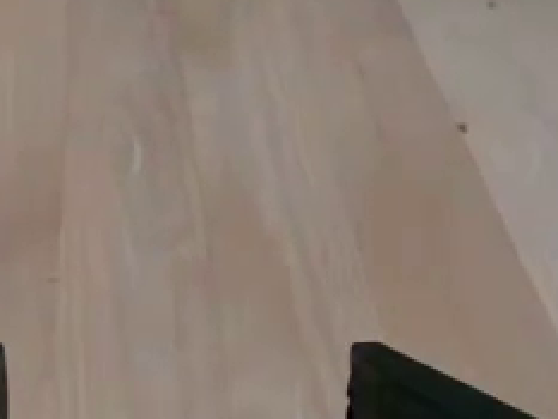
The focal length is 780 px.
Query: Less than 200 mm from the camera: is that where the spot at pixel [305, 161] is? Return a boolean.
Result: false
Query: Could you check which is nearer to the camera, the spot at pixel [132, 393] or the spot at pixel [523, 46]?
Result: spot at pixel [132, 393]
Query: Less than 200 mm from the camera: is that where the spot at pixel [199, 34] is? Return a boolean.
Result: false
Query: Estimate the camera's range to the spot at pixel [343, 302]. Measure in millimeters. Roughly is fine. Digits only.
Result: 231
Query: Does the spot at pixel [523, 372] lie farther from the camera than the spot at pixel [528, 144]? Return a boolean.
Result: false
